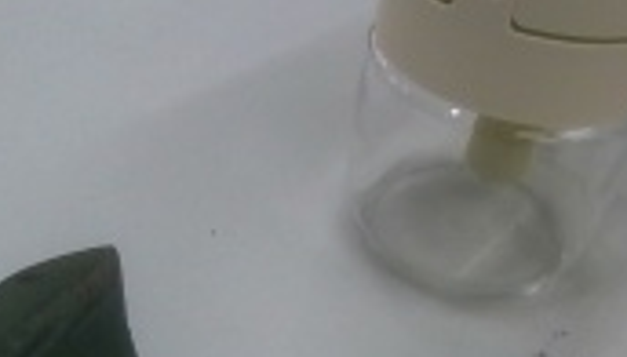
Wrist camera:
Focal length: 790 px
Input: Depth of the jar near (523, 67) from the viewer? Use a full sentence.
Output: The jar near (523, 67) appears at a camera distance of 18.6cm.
